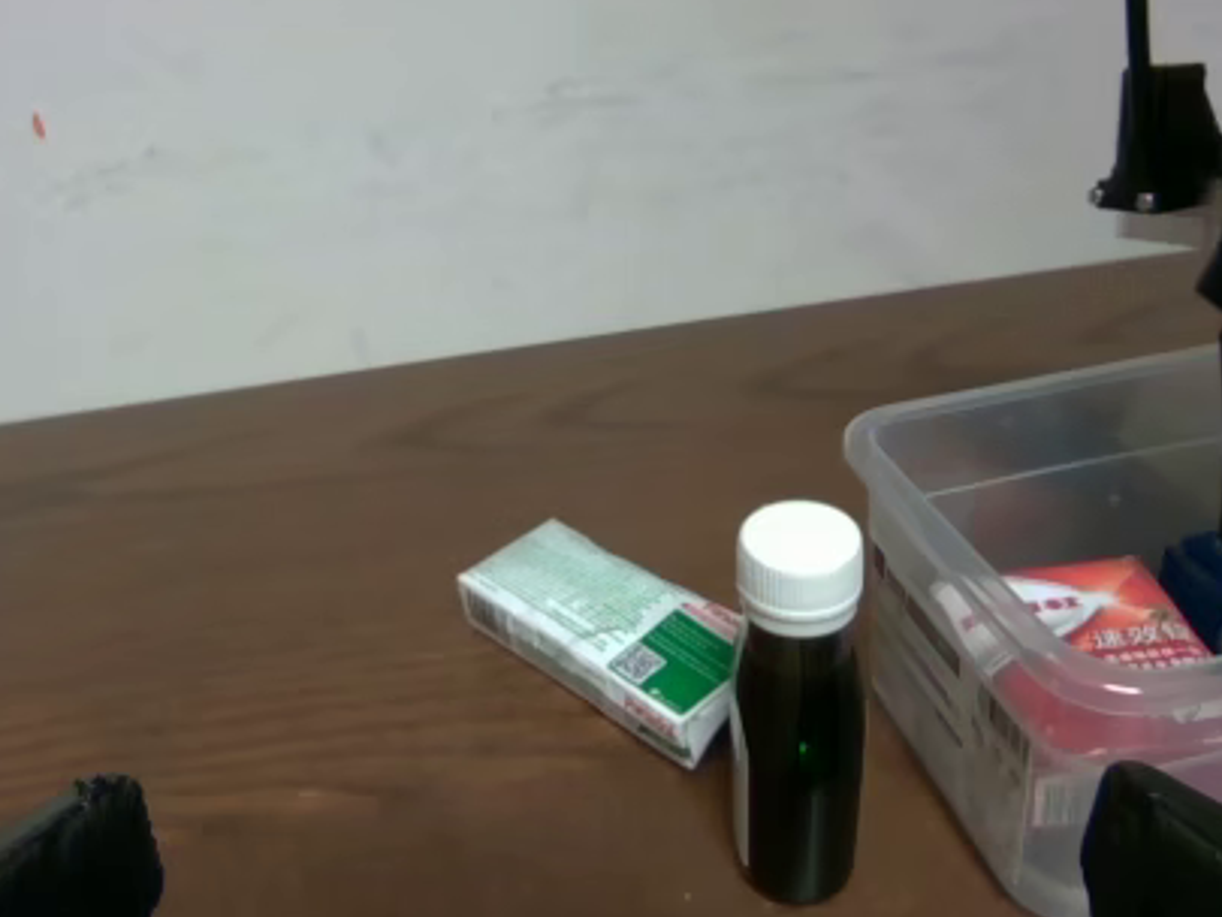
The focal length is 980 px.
Width of the white cap please.
[a] 2.8 cm
[b] 1.8 cm
Answer:
a
Depth estimate for the container @ 1042,472, please.
[a] 22.0 cm
[b] 49.9 cm
[c] 14.6 cm
[d] 33.1 cm
Answer:
d
Checking: how far is the white cap from my camera right now?
[a] 23.0 cm
[b] 11.8 cm
Answer:
a
